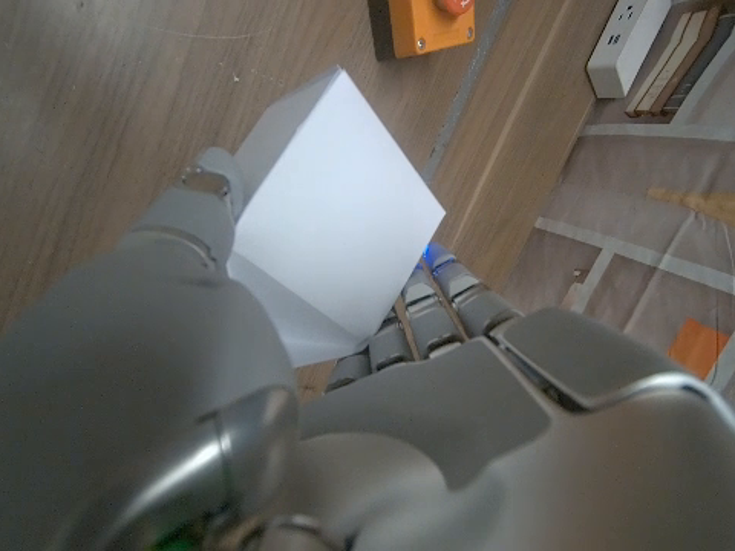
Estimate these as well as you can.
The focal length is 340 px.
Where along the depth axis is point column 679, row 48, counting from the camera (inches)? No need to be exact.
19
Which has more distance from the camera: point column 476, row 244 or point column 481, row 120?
point column 476, row 244
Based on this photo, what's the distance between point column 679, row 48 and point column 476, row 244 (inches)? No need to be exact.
15
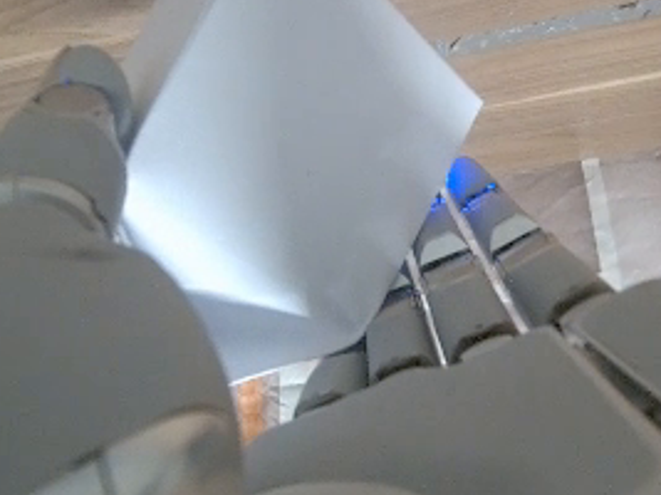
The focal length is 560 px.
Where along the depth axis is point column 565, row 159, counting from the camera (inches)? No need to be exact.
22
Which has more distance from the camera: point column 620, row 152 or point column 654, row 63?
point column 620, row 152
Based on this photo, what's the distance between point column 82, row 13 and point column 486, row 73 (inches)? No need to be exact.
10
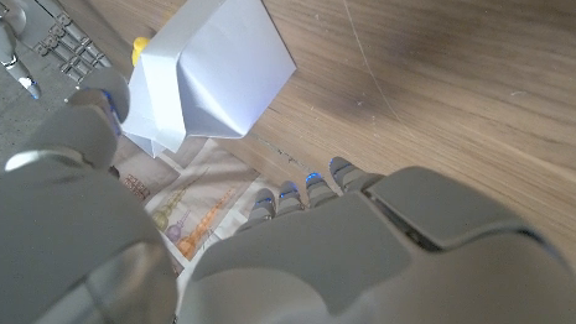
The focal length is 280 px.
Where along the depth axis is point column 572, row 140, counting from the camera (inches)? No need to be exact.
6
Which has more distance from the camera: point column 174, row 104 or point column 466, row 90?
point column 174, row 104
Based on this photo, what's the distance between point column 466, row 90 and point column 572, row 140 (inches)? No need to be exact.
2
